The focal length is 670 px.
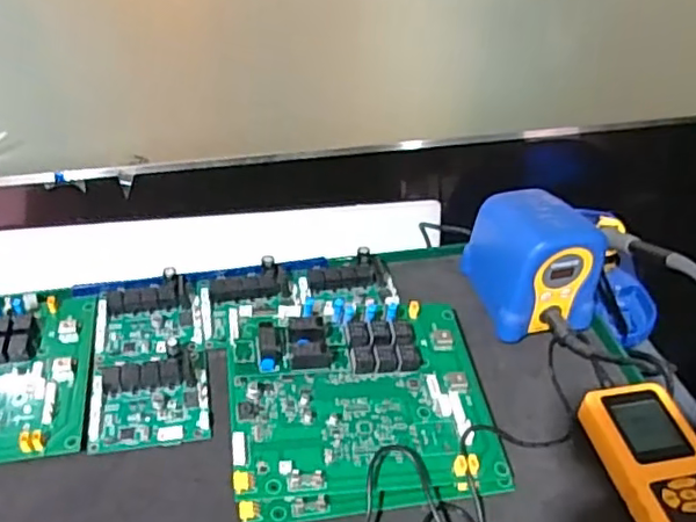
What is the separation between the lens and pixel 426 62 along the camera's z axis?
1.22 metres

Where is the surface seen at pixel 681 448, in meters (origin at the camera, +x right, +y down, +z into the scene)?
(0.248, 0.140, 0.505)

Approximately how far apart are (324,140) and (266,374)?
2.349 feet

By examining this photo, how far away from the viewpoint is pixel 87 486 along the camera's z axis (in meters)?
0.50

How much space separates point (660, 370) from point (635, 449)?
0.520ft

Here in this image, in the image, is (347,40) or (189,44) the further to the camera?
(347,40)

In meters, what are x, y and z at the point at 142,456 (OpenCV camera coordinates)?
(-0.160, 0.152, 0.513)

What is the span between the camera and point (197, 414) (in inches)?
21.15

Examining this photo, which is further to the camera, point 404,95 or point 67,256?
point 404,95

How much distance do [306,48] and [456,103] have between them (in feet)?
0.95

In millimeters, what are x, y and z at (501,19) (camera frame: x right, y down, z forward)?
(275, -434, 1218)

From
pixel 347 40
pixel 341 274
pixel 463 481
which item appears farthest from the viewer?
pixel 347 40

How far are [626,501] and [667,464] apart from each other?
0.130ft

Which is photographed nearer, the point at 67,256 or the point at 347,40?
the point at 67,256

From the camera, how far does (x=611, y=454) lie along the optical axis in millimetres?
503

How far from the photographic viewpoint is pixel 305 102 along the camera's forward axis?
45.77 inches

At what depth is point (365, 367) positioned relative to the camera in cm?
54.3

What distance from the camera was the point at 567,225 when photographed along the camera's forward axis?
0.55 metres

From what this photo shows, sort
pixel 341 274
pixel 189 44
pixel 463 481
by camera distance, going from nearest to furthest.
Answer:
1. pixel 463 481
2. pixel 341 274
3. pixel 189 44

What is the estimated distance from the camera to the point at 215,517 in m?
0.48

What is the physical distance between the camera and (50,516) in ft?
1.56

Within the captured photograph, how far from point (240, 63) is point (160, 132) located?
0.648 ft

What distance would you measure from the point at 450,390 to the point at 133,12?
0.79 metres
